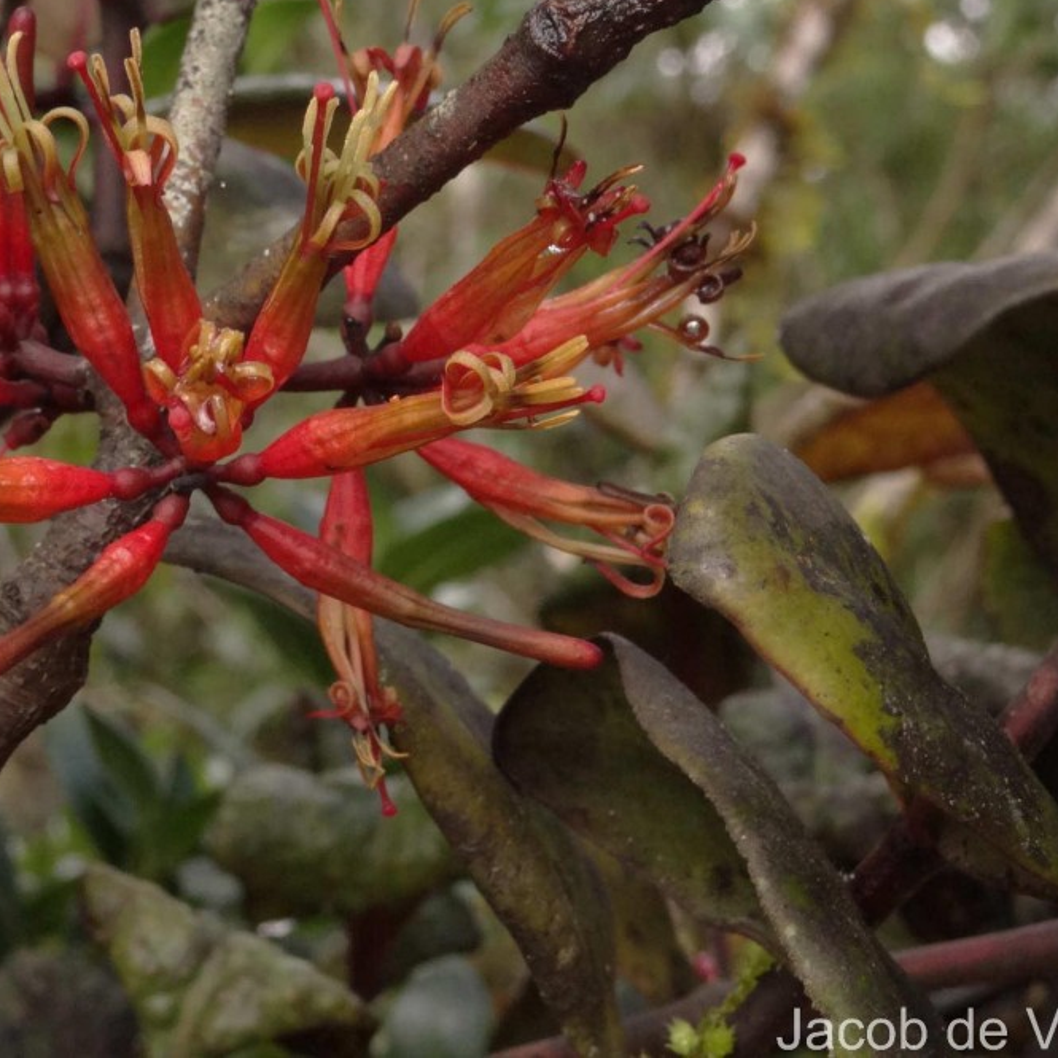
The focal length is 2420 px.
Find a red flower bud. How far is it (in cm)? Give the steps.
Position in the image: (385, 591)
Opposite edges: (210, 495), (595, 664)
Apparent size = sqrt((595 - 210)**2 + (664 - 495)**2) = 420 px
Actual size ~ 3.9 cm
Distance = focal length * actual size / apparent size = 2420 * 3.9 / 420 = 22.5 cm
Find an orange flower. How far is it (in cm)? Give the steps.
Position in the image: (565, 506)
Opposite edges: (422, 447), (667, 560)
Apparent size = sqrt((667 - 422)**2 + (560 - 447)**2) = 270 px
Actual size ~ 2.8 cm
Distance = focal length * actual size / apparent size = 2420 * 2.8 / 270 = 25.1 cm
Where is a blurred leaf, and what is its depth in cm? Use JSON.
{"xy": [863, 657], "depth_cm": 19.9}
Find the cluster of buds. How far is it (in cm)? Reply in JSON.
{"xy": [212, 361], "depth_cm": 21.8}
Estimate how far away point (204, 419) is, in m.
0.219
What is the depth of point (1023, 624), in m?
0.322
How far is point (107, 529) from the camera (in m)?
0.220
